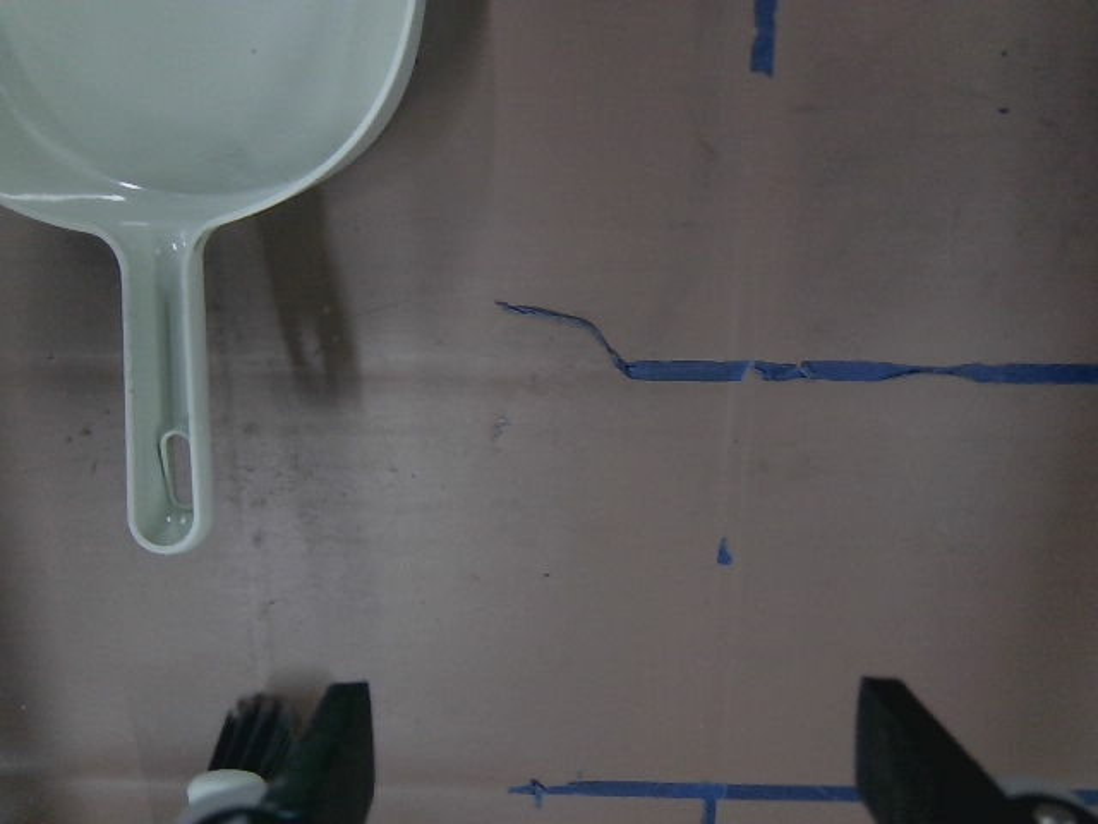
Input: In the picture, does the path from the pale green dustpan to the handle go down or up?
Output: down
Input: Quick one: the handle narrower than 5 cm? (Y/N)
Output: Y
